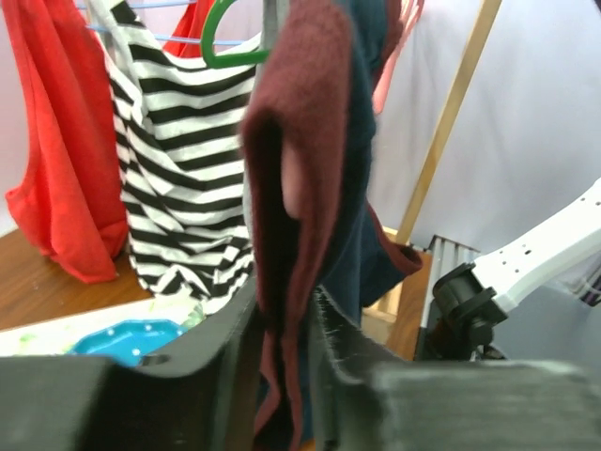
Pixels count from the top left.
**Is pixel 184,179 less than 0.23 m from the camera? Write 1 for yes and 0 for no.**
0

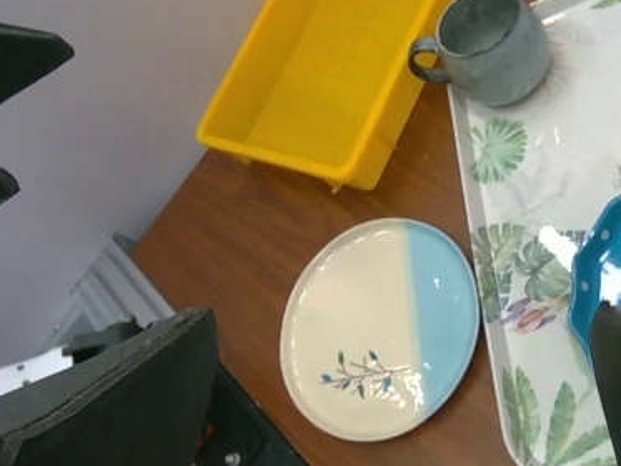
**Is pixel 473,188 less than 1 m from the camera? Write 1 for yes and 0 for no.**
1

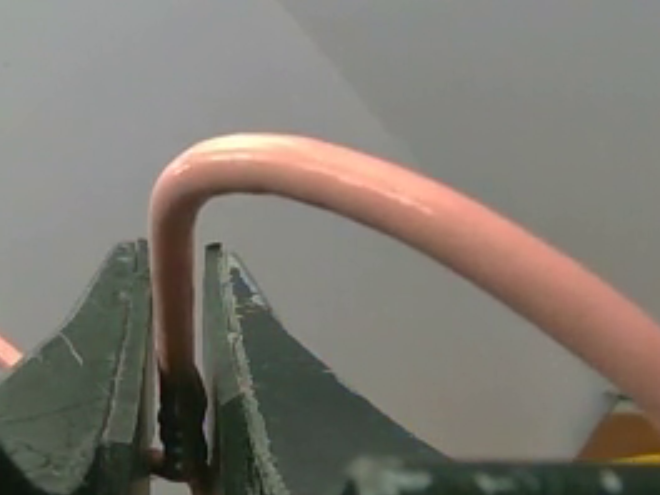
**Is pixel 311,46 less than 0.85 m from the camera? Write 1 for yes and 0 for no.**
0

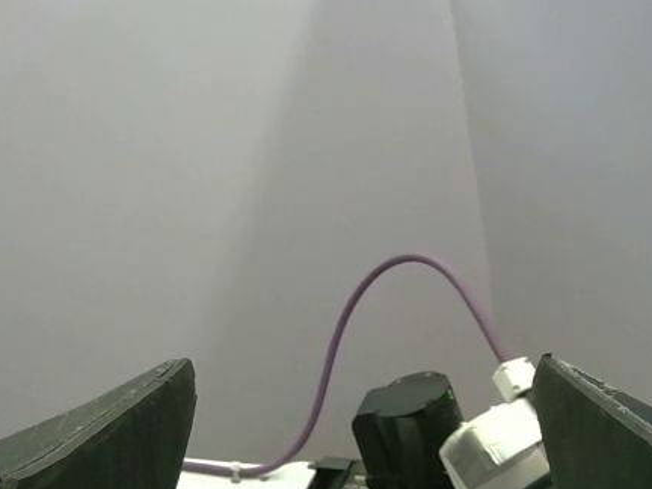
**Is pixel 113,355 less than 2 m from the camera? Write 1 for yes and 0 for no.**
1

